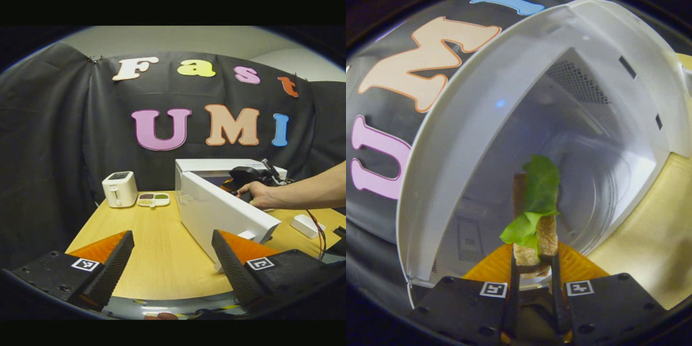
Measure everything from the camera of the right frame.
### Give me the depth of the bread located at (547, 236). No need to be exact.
It's roughly 11 cm from the lens.

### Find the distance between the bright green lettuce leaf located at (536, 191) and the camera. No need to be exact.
It's about 12 cm away.

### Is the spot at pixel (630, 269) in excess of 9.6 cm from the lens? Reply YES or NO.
YES

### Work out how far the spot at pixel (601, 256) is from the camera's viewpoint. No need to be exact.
Approximately 17 cm.

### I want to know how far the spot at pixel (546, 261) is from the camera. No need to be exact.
It's about 10 cm away.

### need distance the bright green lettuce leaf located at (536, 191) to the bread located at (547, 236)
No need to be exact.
About 4 cm, straight-line.

